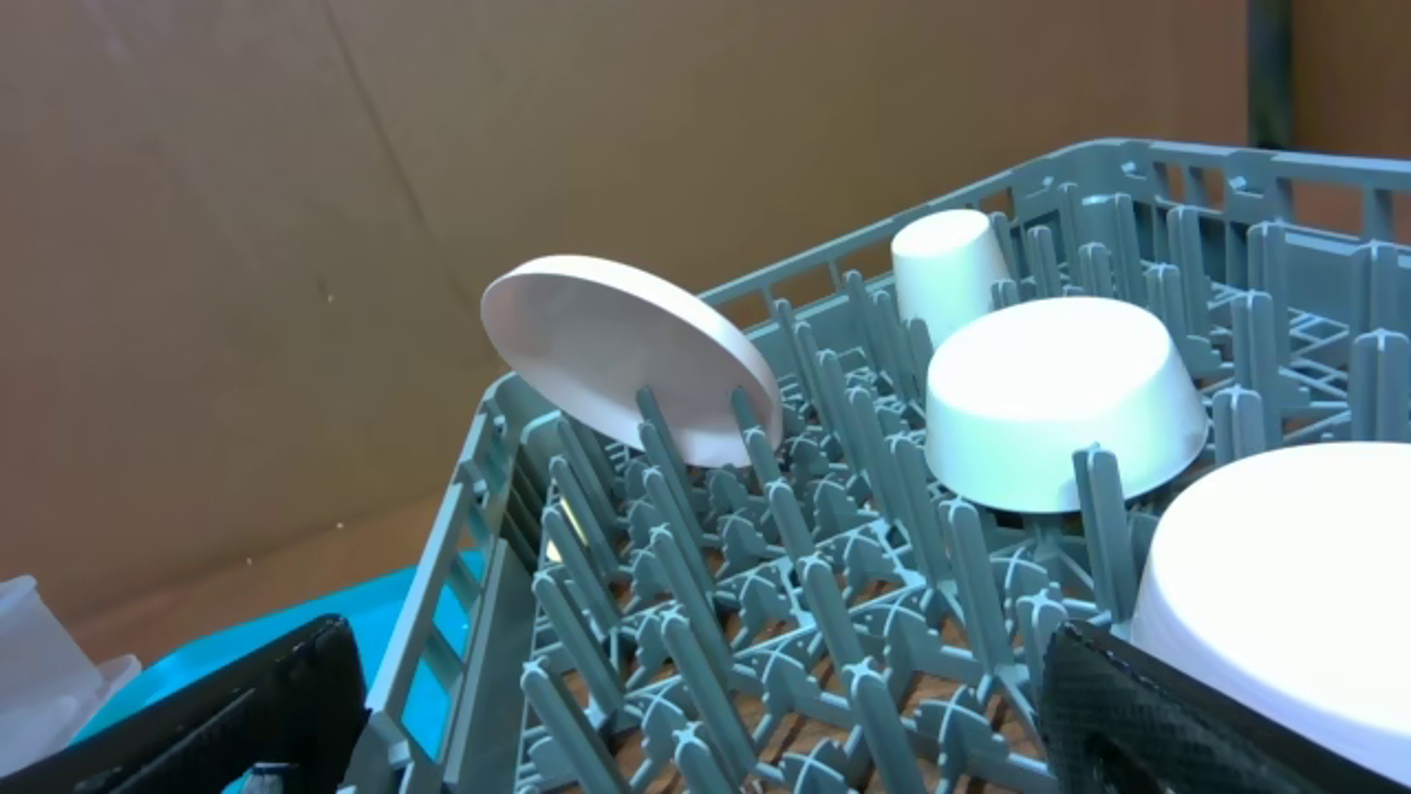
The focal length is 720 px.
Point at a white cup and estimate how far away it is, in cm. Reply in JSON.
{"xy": [949, 256], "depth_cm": 40.0}
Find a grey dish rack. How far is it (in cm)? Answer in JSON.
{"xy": [777, 596], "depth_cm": 33.7}
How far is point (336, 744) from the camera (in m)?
0.088
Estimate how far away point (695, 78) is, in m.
0.537
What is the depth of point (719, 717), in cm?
26.0
